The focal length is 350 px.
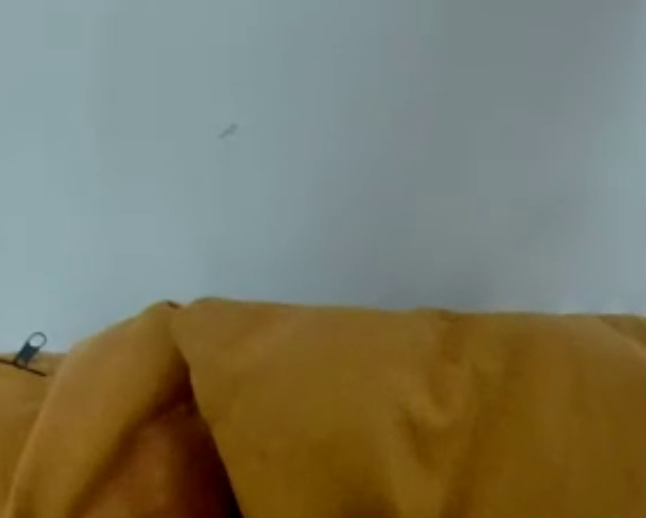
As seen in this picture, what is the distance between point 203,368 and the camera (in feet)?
0.391

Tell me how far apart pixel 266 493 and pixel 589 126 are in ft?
0.964

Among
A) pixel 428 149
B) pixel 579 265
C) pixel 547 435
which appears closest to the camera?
pixel 547 435

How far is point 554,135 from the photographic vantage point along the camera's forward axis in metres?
0.217

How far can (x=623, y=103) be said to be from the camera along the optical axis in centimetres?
20.4

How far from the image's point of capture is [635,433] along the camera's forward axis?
0.081 m

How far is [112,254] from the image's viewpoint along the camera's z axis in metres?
0.237

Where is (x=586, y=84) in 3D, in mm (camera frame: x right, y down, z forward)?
(167, -134, 202)

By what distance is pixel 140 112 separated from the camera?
20.8 centimetres

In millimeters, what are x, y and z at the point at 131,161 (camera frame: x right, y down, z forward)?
(-115, -62, 218)

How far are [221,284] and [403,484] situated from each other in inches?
7.56

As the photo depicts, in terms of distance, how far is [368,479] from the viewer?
0.091m

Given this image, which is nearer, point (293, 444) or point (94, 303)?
point (293, 444)

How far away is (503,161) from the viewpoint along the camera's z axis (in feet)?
0.737

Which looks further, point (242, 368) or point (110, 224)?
point (110, 224)

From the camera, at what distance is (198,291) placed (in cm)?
25.0

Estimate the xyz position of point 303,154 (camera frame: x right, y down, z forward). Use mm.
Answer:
(-13, -62, 222)

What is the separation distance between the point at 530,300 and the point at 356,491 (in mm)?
245

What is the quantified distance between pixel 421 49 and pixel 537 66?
76 mm

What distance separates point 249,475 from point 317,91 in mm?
197

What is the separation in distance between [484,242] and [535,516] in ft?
0.662

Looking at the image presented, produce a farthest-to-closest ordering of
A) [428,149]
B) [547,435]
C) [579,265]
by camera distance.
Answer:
[579,265] > [428,149] > [547,435]

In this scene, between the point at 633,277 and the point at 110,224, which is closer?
the point at 110,224
